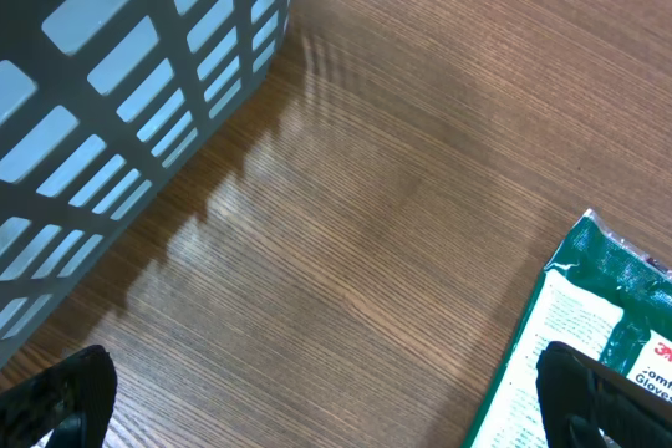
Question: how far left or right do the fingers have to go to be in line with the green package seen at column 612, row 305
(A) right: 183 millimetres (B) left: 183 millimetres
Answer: (A)

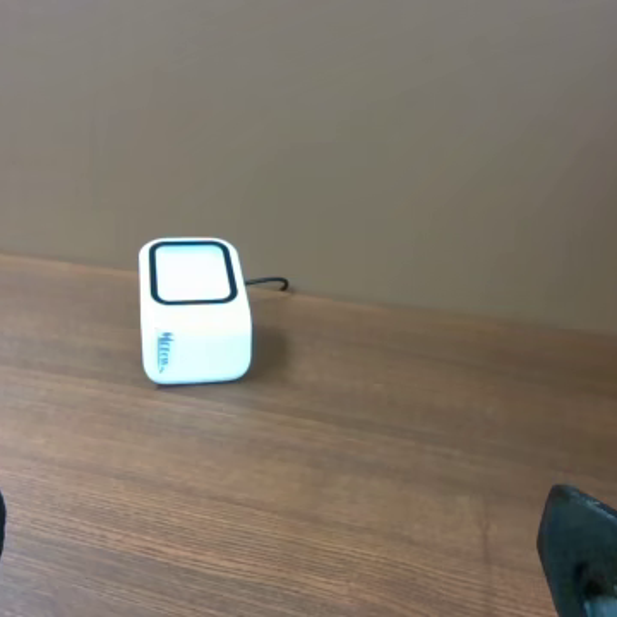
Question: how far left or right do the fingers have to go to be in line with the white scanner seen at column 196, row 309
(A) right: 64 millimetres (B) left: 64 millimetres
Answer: (B)

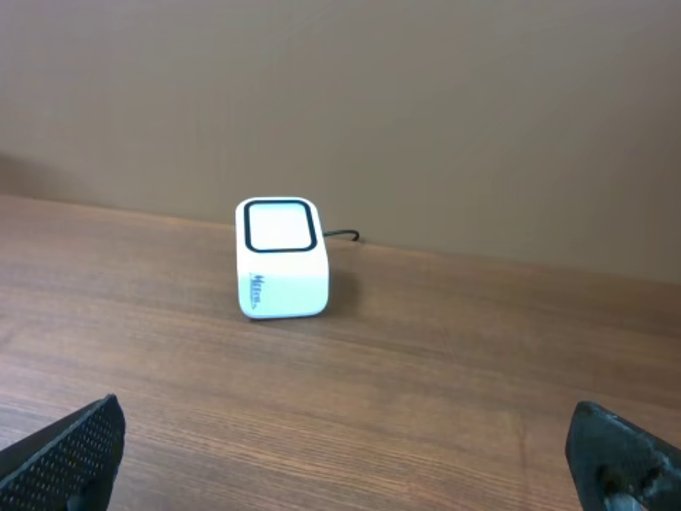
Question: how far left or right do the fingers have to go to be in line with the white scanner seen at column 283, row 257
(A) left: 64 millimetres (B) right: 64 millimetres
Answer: (A)

